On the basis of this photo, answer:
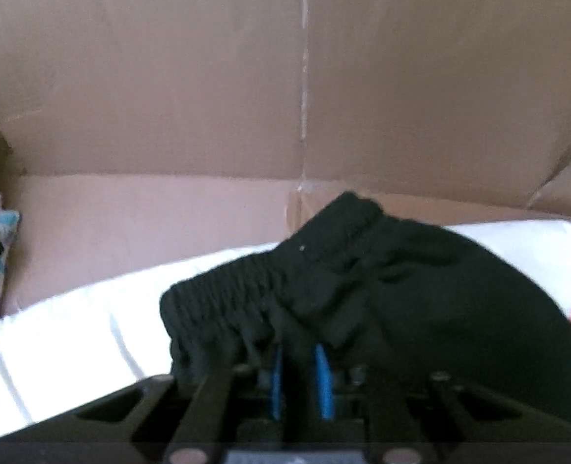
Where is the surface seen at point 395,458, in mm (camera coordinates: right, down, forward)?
(20, 40, 55)

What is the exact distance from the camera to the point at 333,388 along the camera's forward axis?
99 mm

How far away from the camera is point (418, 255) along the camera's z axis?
20.2 centimetres

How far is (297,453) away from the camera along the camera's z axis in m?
0.058

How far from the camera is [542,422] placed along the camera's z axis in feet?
0.193

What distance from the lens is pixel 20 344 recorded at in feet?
1.035

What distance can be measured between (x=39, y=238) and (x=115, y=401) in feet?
1.360

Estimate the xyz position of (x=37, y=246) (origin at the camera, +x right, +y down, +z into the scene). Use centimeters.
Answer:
(-31.6, 1.0, 38.9)

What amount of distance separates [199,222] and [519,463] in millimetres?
309

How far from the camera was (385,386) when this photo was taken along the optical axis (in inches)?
3.48

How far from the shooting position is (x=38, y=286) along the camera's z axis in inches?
14.58

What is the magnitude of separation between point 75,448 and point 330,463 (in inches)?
1.96

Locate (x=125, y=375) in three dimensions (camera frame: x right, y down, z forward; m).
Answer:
(-0.146, 0.127, 0.291)

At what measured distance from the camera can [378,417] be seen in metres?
0.072

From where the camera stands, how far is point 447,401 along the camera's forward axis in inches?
3.01
